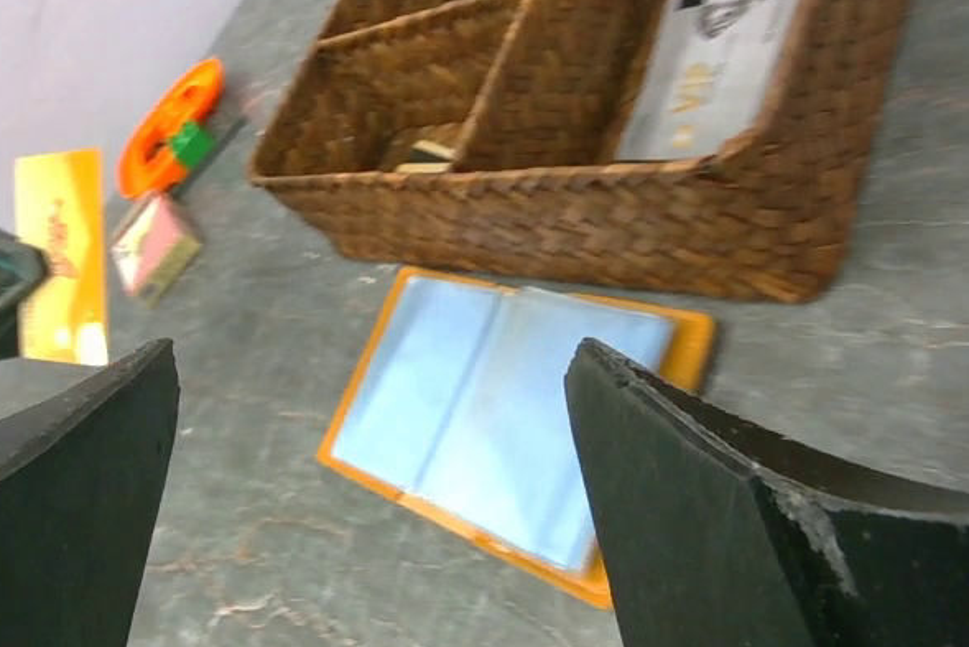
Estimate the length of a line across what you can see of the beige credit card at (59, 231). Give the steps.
Physical size ≈ 8.4 cm
Edge pixels: (57, 154), (65, 363)
Size in the image = sqrt((65 - 57)^2 + (363 - 154)^2) = 209 px
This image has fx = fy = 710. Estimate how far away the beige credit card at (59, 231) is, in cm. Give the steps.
Depth = focal length * physical size / size in the image = 710 * 8.4 / 209 = 28.5 cm
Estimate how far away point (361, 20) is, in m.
0.414
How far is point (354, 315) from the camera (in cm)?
38.2
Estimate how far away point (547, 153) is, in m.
0.302
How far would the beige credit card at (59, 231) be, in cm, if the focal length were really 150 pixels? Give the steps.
Depth = focal length * physical size / size in the image = 150 * 8.4 / 209 = 6.0 cm
